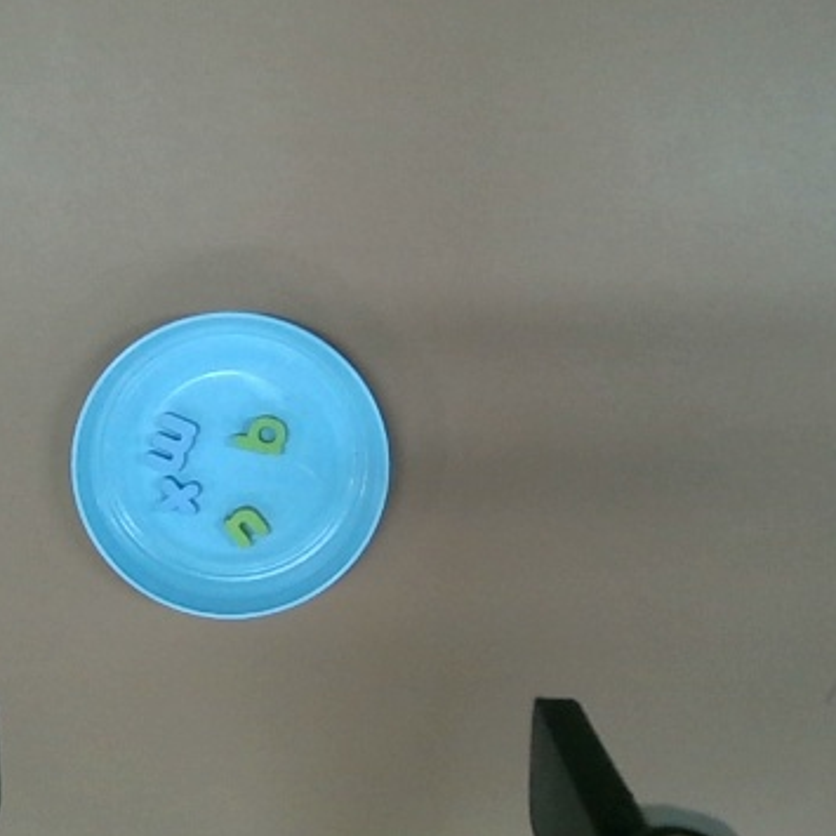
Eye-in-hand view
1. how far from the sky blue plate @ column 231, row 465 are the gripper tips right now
The sky blue plate @ column 231, row 465 is 436 millimetres away.
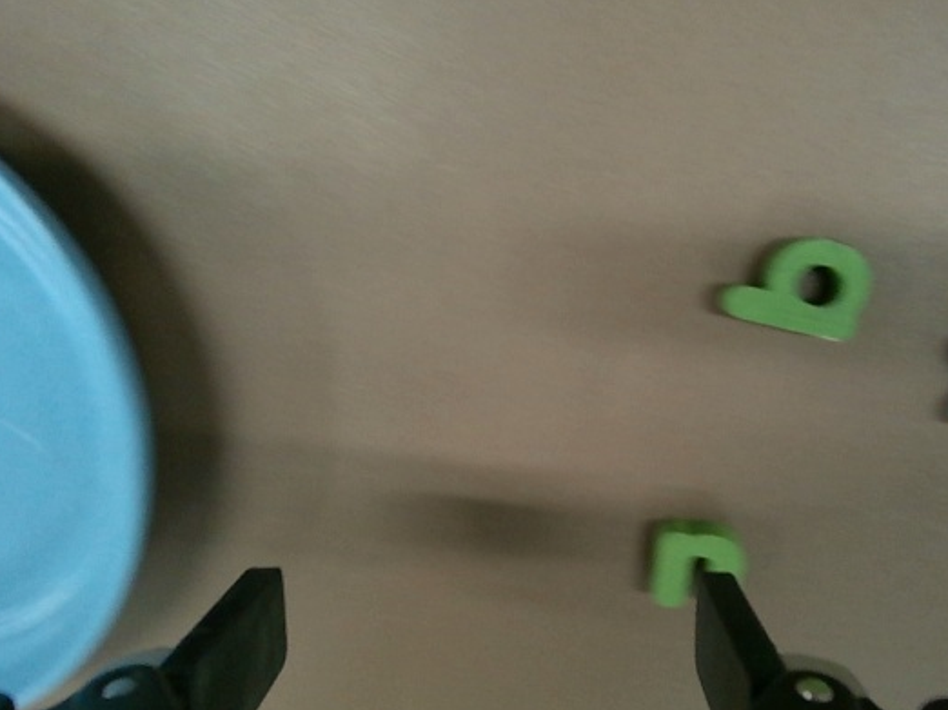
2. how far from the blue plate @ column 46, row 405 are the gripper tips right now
The blue plate @ column 46, row 405 is 143 millimetres away.
